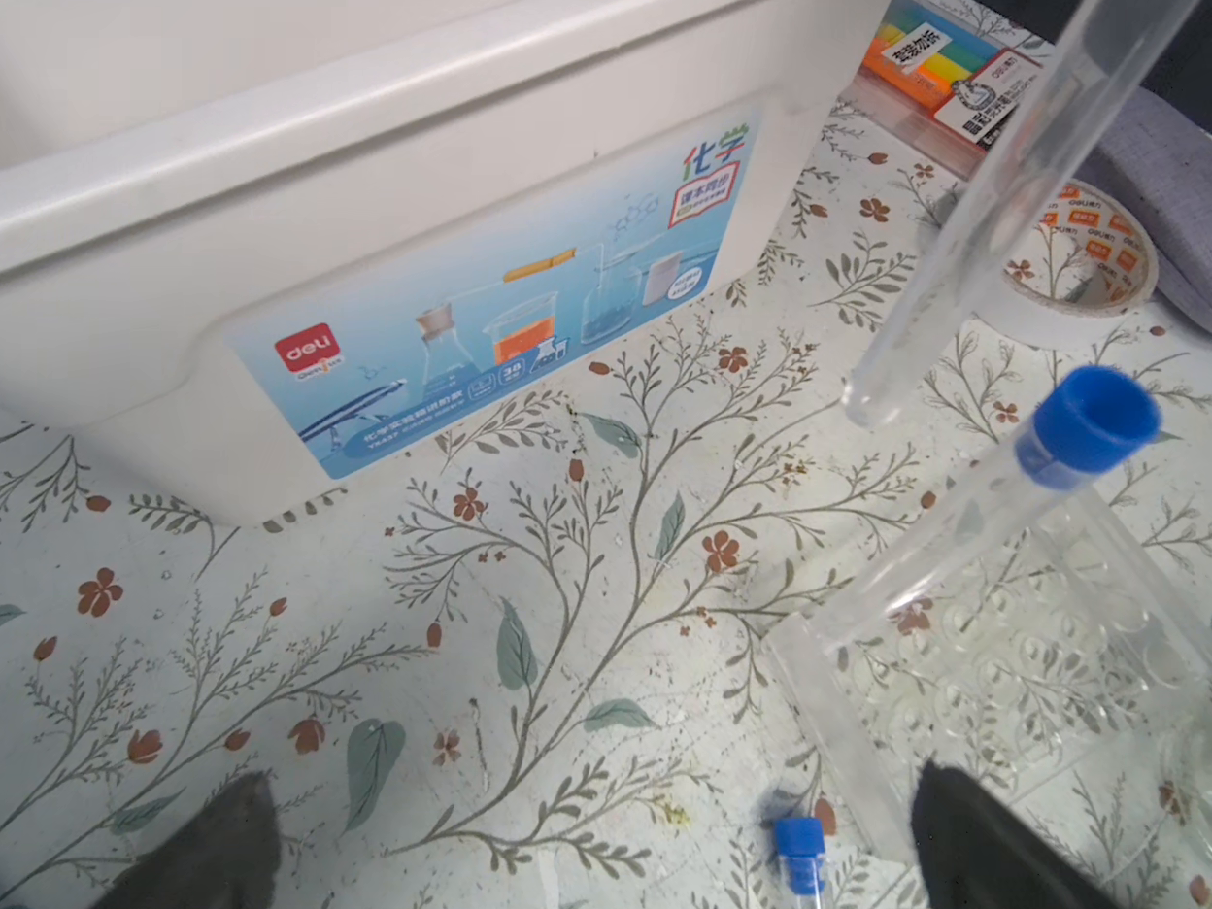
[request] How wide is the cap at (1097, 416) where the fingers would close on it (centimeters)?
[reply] 1.9 cm
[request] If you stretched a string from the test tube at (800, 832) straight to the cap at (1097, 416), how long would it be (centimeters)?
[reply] 16.1 cm
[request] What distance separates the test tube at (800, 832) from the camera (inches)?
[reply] 8.4 in
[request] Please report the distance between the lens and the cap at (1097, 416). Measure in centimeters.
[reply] 11.2 cm
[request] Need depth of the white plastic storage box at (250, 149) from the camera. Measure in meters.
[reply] 0.122 m
